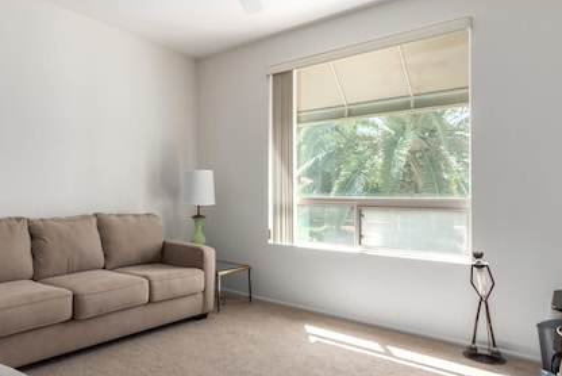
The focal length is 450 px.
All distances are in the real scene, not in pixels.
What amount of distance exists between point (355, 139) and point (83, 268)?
261cm

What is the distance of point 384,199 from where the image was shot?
13.0ft

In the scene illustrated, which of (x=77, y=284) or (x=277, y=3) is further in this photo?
(x=277, y=3)

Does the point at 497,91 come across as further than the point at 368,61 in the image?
No

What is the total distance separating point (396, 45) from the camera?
148 inches

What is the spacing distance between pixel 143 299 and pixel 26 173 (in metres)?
1.47

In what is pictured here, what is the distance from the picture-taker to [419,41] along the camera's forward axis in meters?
3.71

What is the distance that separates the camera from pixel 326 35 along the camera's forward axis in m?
4.16

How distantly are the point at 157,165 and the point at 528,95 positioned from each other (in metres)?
3.36

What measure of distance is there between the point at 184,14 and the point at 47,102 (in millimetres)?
1432

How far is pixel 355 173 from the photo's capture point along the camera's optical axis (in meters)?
4.14

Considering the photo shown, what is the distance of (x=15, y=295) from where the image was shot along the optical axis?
258 centimetres

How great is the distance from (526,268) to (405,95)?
1555 millimetres

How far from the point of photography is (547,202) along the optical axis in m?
3.15

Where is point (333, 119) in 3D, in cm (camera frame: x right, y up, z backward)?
(48, 65, -427)

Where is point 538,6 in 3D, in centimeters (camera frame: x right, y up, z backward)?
(169, 122, -315)

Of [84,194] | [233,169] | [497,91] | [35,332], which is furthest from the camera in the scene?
[233,169]

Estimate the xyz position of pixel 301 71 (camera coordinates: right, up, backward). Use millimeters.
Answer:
(197, 1168, -4452)

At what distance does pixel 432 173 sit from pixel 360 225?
30.6 inches

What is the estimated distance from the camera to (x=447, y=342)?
3.50 meters

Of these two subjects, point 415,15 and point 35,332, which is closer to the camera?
point 35,332

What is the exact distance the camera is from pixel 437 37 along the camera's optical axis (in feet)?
11.9

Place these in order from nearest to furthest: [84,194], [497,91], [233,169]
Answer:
[497,91] → [84,194] → [233,169]
